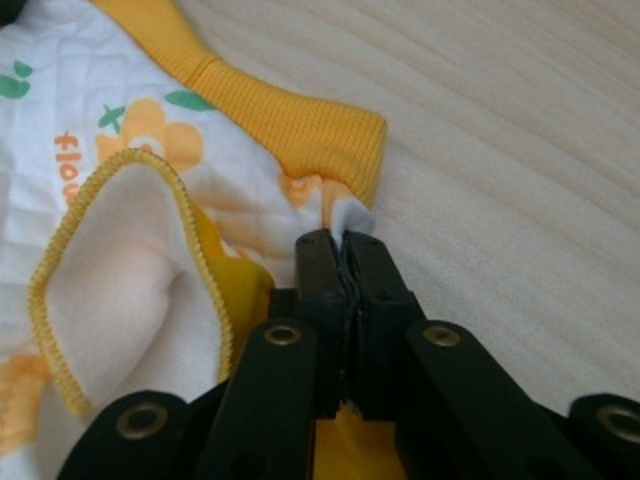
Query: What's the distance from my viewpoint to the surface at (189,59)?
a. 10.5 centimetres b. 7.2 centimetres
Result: a.
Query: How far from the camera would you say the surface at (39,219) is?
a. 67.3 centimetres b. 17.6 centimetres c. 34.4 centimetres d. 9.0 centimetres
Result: d.
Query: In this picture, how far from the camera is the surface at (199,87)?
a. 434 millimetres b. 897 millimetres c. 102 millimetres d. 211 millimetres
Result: c.
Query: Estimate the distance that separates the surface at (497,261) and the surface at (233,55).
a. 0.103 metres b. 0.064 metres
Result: a.
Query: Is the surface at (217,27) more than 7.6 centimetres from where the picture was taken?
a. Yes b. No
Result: a.
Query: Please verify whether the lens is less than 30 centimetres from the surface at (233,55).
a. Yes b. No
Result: a.
